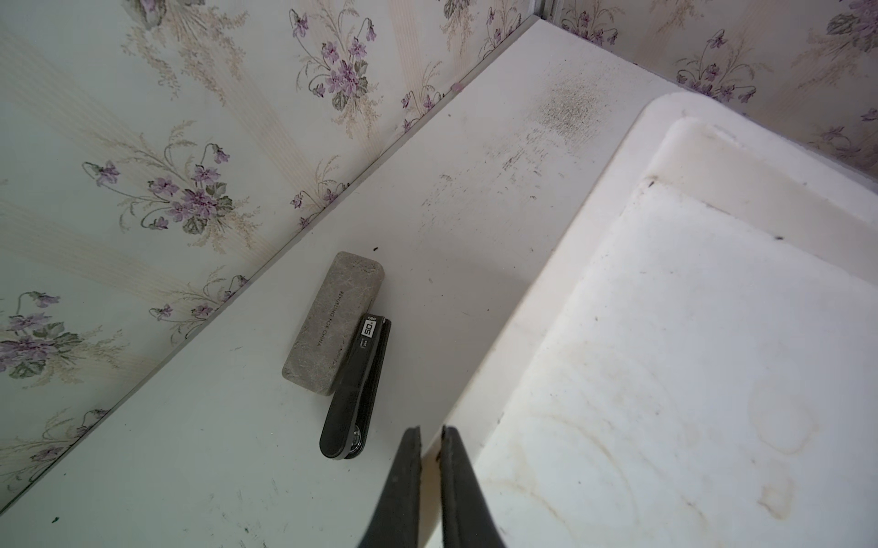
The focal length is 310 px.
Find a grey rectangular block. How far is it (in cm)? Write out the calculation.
Location: (355, 276)
Endpoints: (309, 310), (354, 331)
Apparent span = √((354 - 309)² + (331 - 310)²) = 50 px
Physical span ≈ 6.4 cm
Distance from the camera = focal length × physical span / apparent span = 310 × 6.4 / 50 = 39.7 cm
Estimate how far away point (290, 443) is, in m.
0.364
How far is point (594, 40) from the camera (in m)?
0.602
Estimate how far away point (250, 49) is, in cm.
31.3
